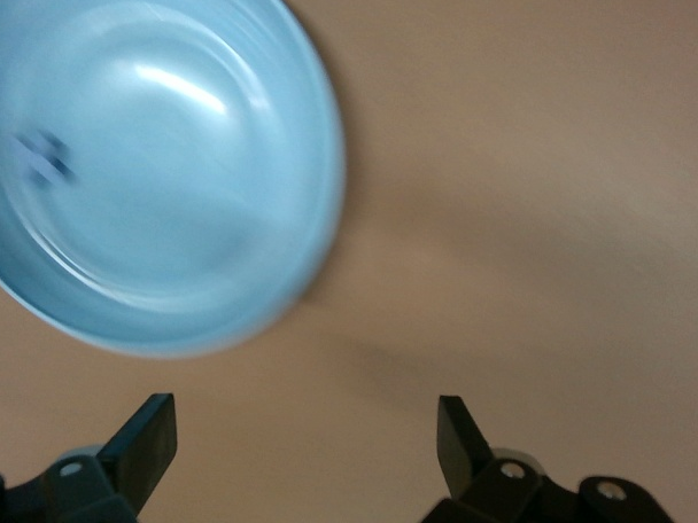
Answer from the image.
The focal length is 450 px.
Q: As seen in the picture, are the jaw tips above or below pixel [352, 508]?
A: Above.
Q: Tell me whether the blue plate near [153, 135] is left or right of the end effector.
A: Left.
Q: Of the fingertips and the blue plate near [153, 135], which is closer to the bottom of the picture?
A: The fingertips.
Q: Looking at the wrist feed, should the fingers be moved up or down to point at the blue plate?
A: Up.
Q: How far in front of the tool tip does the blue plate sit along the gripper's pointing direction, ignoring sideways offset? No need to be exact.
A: About 7 cm.
